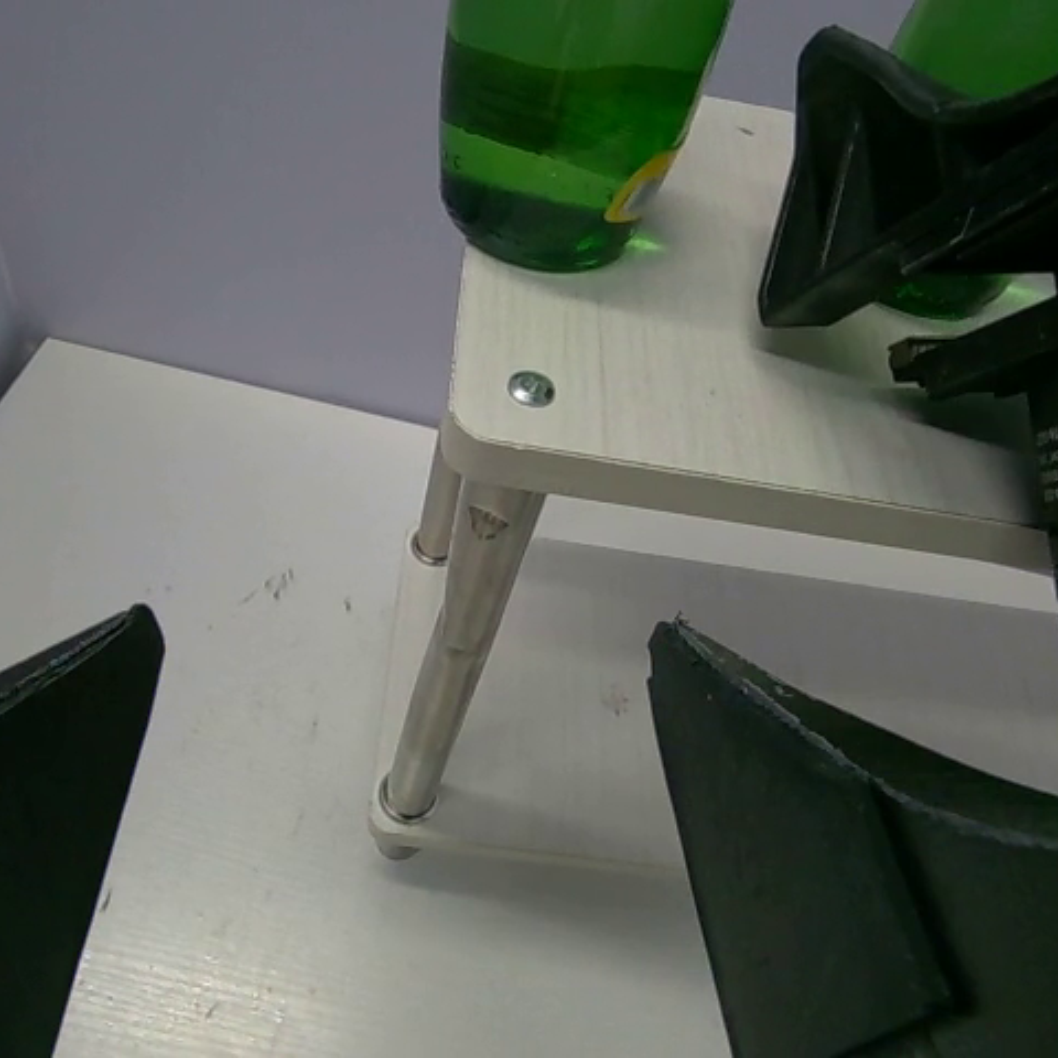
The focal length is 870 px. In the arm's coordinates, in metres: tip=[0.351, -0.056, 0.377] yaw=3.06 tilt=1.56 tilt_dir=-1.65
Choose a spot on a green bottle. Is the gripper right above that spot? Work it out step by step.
Green bottle: at (567, 93)
Where the gripper would land: (308, 1020)
Offset right in the image ≈ 0.030 m
Offset up in the image ≈ 0.134 m
Image right, in the arm's axes = (cos(yaw), sin(yaw)) = (cos(3.06), sin(3.06)) = (-0.997, 0.082)
Image up, in the arm's axes = (-sin(yaw), cos(yaw)) = (-0.082, -0.997)
Move = offset right · image right + offset up · image up = 0.030 · (-0.997, 0.082) + 0.134 · (-0.082, -0.997) = (-0.041, -0.131) m
Target = tip + move = (0.351, -0.056) + (-0.041, -0.131) = (0.310, -0.187) m
Length of the move = √((-0.041)² + (-0.131)²) = 0.137 m
Lined up (within 0.02 m)? 0.137 ≥ 0.02, so no
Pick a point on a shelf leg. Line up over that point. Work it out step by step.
Shelf leg: at (494, 523)
Where the gripper would land: (308, 1020)
Offset right in the image ≈ 0.030 m
Offset up in the image ≈ 0.074 m
Image right, in the arm's axes = (cos(yaw), sin(yaw)) = (cos(3.06), sin(3.06)) = (-0.997, 0.082)
Image up, in the arm's axes = (-sin(yaw), cos(yaw)) = (-0.082, -0.997)
Move = offset right · image right + offset up · image up = 0.030 · (-0.997, 0.082) + 0.074 · (-0.082, -0.997) = (-0.036, -0.071) m
Target = tip + move = (0.351, -0.056) + (-0.036, -0.071) = (0.315, -0.127) m
Length of the move = √((-0.036)² + (-0.071)²) = 0.080 m
Lined up before the move (within 0.02 m)? 0.080 ≥ 0.02, so no
